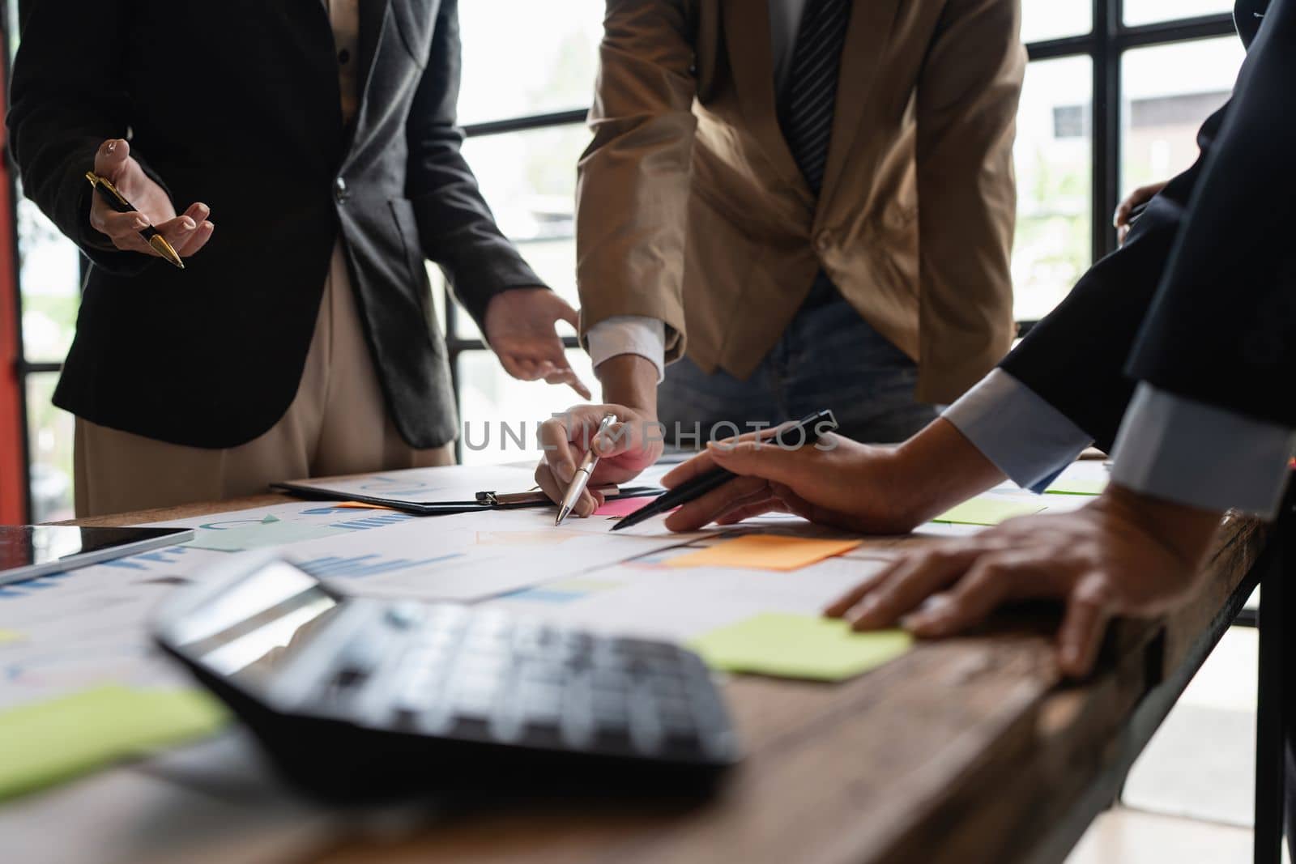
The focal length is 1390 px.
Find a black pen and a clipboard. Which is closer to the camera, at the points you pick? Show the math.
Black pen: pixel (723, 477), depth ≈ 76.8 cm
Clipboard: pixel (442, 494), depth ≈ 93.3 cm
Comparison: 76.8 < 93.3
Closer: black pen
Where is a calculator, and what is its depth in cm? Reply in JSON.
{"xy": [444, 693], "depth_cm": 42.1}
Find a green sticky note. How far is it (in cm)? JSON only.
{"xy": [800, 647], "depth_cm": 50.9}
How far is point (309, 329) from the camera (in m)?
1.052
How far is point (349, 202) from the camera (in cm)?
108.5
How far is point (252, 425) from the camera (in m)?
1.030
